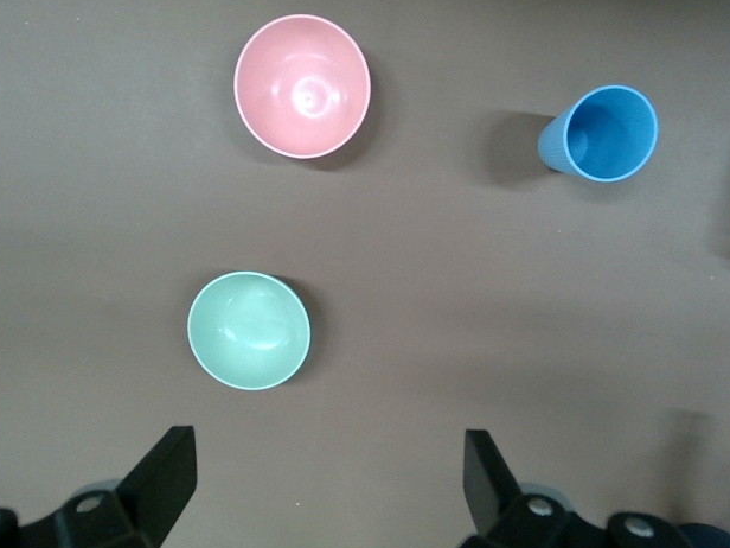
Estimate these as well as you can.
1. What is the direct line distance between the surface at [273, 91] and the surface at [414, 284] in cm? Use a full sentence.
The surface at [273, 91] and the surface at [414, 284] are 26.3 cm apart.
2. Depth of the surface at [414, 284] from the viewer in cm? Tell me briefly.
The surface at [414, 284] sits 53.9 cm from the camera.
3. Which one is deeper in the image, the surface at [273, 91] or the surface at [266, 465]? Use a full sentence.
Comparing the surface at [266, 465] with the surface at [273, 91], the object at greater depth is the surface at [266, 465].
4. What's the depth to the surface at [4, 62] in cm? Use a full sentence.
Relative to the camera, the surface at [4, 62] sits at a depth of 50.3 cm.
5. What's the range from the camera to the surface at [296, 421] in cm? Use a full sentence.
In camera coordinates, the surface at [296, 421] has a depth of 57.5 cm.
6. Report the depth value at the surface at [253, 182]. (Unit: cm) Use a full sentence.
Relative to the camera, the surface at [253, 182] sits at a depth of 52.2 cm.
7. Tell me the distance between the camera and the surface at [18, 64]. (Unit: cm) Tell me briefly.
The camera depth at the surface at [18, 64] is 50.3 cm.
